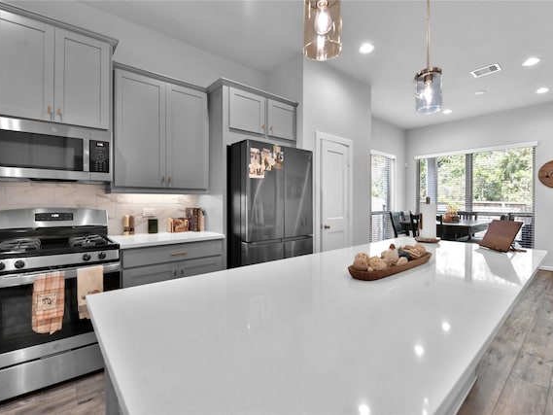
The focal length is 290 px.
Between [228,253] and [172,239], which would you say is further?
[228,253]

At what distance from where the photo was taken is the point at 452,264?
1.53 metres

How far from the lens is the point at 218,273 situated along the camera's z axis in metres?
1.33

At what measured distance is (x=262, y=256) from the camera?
9.07 feet

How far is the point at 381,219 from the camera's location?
20.9 ft

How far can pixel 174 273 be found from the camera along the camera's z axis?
7.90 feet

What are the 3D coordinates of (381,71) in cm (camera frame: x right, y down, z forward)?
(141, -183, 394)

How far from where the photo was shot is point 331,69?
12.4 ft

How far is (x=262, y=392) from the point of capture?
0.48 metres

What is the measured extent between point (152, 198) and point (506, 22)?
12.9 feet

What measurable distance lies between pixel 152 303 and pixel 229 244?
1972 millimetres

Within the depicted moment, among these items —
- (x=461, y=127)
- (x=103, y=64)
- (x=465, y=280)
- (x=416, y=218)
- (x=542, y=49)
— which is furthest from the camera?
(x=461, y=127)

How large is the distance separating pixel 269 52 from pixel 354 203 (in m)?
2.26

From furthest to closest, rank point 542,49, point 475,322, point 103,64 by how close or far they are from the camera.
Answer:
point 542,49 → point 103,64 → point 475,322

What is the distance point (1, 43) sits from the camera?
1870 mm

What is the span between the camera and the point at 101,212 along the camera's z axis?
2.48 metres

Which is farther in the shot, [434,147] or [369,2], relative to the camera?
[434,147]

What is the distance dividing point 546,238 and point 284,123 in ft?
17.1

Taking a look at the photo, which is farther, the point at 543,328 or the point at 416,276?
the point at 543,328

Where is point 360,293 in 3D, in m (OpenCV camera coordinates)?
(0.30, 0.31, 1.05)

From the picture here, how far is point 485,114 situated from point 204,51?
5.58 m

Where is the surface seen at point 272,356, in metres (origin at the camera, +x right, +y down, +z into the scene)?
(-0.01, 0.31, 0.60)

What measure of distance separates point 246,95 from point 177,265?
186 cm
